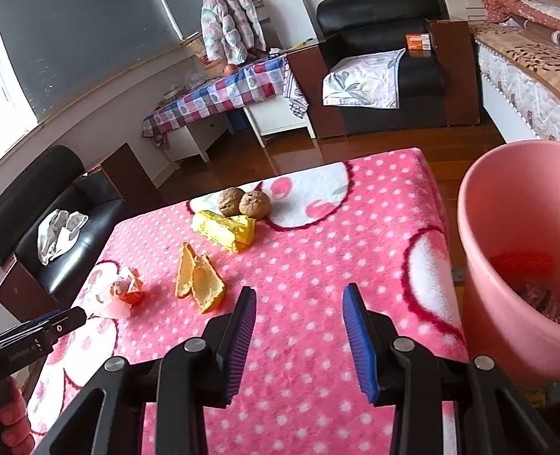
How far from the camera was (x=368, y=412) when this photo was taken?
0.138m

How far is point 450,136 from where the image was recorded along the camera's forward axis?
111.1cm

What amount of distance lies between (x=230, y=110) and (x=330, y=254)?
2238 millimetres

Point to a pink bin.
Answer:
[555,267]

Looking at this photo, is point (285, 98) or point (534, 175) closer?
point (534, 175)

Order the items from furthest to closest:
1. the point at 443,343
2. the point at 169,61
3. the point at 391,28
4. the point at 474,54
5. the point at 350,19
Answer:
the point at 169,61
the point at 350,19
the point at 391,28
the point at 474,54
the point at 443,343

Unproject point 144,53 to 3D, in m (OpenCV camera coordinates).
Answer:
(-1.176, -1.446, 1.802)

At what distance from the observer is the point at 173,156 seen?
7.014 feet

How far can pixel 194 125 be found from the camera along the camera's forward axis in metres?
1.916

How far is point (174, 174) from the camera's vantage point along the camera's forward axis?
2.184m

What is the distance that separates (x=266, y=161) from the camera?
1647 millimetres

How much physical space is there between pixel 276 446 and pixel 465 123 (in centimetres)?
147.8

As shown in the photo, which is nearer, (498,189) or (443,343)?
(443,343)

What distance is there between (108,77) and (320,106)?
1603 millimetres

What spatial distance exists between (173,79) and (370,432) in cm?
262.3

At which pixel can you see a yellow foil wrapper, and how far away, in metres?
[225,231], 0.298 metres

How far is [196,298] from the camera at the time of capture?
0.260 meters

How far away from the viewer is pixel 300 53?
1186 mm

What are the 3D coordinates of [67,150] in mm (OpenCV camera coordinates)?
(-1286, -447, 1264)
